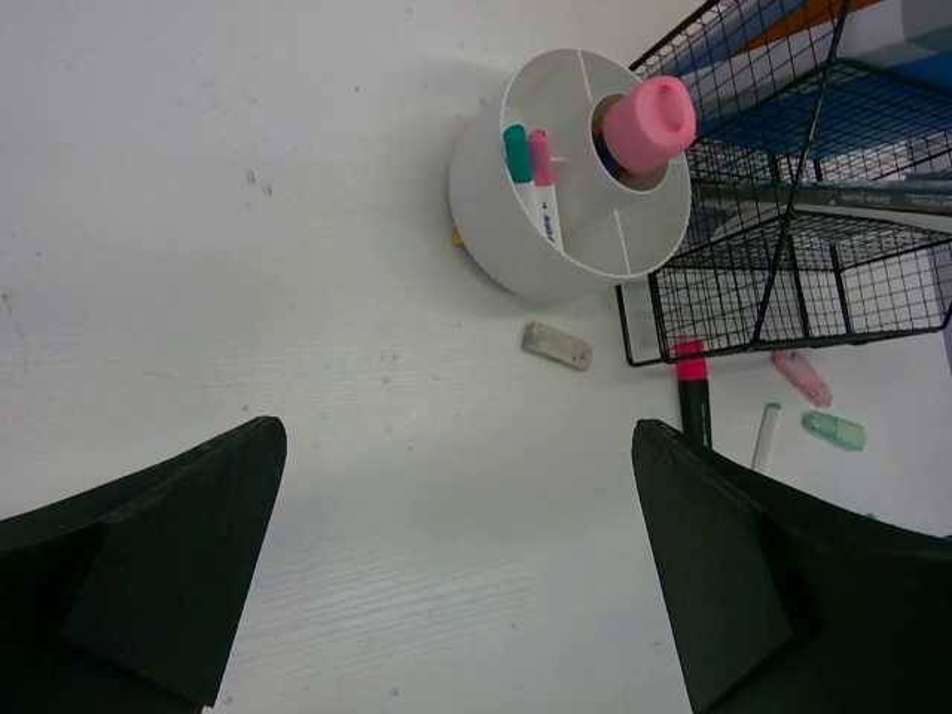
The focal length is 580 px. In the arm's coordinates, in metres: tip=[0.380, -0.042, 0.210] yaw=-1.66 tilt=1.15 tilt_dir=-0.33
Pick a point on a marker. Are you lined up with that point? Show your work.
Marker: pixel (693, 394)
Going straight down, the gripper lands at: (297, 460)
Error right in the picture ≈ 0.310 m
Error up in the picture ≈ 0.056 m
Picture right, in the arm's axes = (cos(yaw), sin(yaw)) = (cos(-1.66), sin(-1.66)) = (-0.089, -0.996)
Picture up, in the arm's axes = (-sin(yaw), cos(yaw)) = (0.996, -0.089)
Move = error right × picture right + error up × picture up = 0.310 × (-0.089, -0.996) + 0.056 × (0.996, -0.089) = (0.028, -0.314) m
Goal = tip + move = (0.380, -0.042) + (0.028, -0.314) = (0.408, -0.356) m
Length of the move = √(0.028² + (-0.314)²) = 0.315 m
Lined up (within 0.02 m)? 0.315 ≥ 0.02, so no
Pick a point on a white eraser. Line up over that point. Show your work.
White eraser: pixel (555, 347)
Going straight down, the gripper lands at: (297, 460)
Error right in the picture ≈ 0.174 m
Error up in the picture ≈ 0.082 m
Picture right, in the arm's axes = (cos(yaw), sin(yaw)) = (cos(-1.66), sin(-1.66)) = (-0.089, -0.996)
Picture up, in the arm's axes = (-sin(yaw), cos(yaw)) = (0.996, -0.089)
Move = error right × picture right + error up × picture up = 0.174 × (-0.089, -0.996) + 0.082 × (0.996, -0.089) = (0.066, -0.181) m
Goal = tip + move = (0.380, -0.042) + (0.066, -0.181) = (0.446, -0.223) m
Length of the move = √(0.066² + (-0.181)²) = 0.193 m
Lined up already (within 0.02 m)? 0.193 ≥ 0.02, so no
